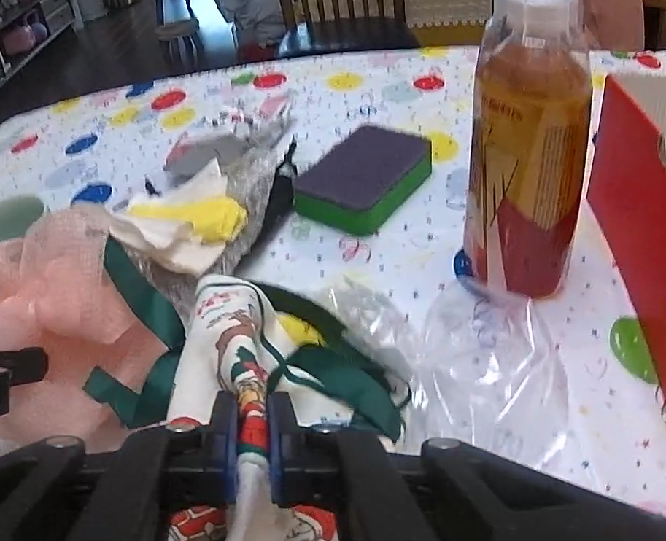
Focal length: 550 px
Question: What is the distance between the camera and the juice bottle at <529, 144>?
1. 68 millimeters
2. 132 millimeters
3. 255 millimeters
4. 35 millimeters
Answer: 3. 255 millimeters

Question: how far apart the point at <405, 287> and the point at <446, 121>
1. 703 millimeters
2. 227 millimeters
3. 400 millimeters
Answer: 2. 227 millimeters

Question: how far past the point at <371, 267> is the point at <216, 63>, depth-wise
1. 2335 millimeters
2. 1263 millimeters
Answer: 1. 2335 millimeters

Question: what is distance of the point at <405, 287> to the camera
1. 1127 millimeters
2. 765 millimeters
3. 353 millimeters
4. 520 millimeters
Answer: 3. 353 millimeters

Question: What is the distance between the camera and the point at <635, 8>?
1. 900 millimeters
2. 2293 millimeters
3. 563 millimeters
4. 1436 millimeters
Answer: 1. 900 millimeters

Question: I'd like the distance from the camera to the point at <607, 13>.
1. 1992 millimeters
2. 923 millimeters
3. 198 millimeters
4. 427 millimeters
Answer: 2. 923 millimeters

